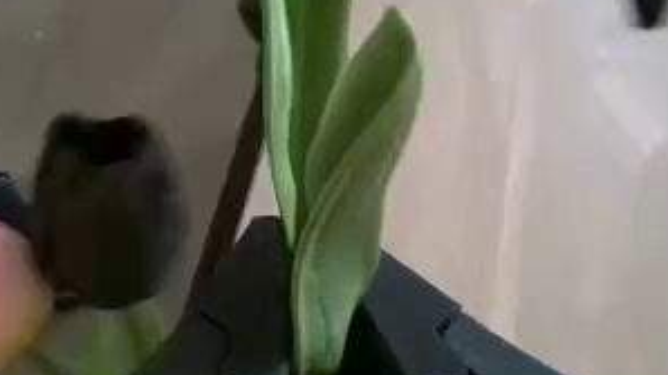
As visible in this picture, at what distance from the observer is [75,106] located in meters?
1.79

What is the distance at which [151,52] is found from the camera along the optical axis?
5.858 feet

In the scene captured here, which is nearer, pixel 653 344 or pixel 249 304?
pixel 249 304

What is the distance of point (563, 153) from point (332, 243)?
40.6 centimetres

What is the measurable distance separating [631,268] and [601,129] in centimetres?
8.9

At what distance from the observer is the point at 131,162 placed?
147mm

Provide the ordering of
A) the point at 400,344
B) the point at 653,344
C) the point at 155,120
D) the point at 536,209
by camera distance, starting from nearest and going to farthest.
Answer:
the point at 400,344, the point at 653,344, the point at 536,209, the point at 155,120

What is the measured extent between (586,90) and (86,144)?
0.39 metres

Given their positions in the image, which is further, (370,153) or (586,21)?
(586,21)

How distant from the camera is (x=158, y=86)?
172.9 centimetres

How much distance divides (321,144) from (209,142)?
60.85 inches

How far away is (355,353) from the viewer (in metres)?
0.08

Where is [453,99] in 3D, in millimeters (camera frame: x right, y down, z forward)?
(79, -60, 501)

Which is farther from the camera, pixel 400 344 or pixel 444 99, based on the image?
pixel 444 99

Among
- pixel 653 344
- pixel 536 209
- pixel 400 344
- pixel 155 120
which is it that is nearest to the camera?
pixel 400 344

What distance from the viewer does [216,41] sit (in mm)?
1728

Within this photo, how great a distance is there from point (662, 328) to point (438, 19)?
0.25m

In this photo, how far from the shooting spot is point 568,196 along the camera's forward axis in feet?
1.48

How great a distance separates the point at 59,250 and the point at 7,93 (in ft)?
6.41

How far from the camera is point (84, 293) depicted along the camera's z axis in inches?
6.12

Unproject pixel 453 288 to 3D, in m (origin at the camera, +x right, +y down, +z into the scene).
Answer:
(0.069, 0.058, 0.446)

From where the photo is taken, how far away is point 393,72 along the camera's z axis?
8.1 cm

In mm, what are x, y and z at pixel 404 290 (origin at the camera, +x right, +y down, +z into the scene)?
(7, 11, 82)
